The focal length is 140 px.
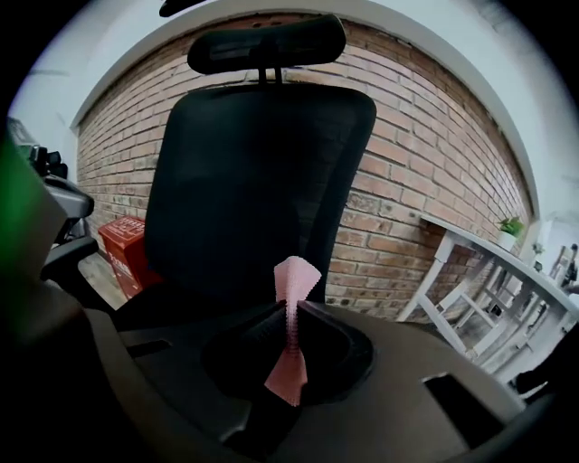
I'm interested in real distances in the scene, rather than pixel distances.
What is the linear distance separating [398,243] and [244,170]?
59.7 centimetres

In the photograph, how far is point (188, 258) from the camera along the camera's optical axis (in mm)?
286

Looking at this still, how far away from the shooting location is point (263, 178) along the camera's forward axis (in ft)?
0.877

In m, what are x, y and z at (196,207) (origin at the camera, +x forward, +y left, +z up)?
(0.270, 0.215, 0.052)

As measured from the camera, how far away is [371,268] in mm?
516

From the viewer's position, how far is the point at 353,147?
249 mm

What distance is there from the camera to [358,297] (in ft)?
1.874

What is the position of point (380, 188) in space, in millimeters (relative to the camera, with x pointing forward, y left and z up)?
(414, -302, 145)

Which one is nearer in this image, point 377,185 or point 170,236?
point 170,236

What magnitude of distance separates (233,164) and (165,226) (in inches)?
9.26

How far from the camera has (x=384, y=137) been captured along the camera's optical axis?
0.355m

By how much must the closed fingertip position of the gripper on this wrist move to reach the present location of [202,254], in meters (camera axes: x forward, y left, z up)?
(0.177, 0.203, -0.003)

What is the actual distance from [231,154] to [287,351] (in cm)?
34.5

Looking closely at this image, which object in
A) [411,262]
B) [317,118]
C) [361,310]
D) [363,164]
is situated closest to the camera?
[317,118]

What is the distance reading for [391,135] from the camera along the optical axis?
35.0cm

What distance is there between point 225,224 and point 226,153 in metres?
0.159

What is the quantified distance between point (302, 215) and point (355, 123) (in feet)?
0.778

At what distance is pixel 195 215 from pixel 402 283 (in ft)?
2.787

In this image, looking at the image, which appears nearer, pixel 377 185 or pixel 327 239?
pixel 327 239

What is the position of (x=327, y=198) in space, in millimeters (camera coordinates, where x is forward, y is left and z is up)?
(270, -72, 65)

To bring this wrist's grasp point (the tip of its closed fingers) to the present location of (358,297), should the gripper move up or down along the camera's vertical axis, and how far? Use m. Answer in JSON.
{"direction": "down", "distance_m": 0.265}

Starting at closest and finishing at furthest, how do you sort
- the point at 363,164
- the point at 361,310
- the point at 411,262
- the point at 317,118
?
the point at 317,118 → the point at 363,164 → the point at 411,262 → the point at 361,310

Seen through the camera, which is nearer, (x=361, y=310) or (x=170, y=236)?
(x=170, y=236)

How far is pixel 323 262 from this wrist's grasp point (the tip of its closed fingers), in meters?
0.179

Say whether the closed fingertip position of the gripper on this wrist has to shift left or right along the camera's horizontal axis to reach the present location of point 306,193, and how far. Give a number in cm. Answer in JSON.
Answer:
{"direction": "right", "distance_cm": 3.5}

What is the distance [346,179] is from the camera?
0.264 meters

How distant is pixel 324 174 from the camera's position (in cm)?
26.4
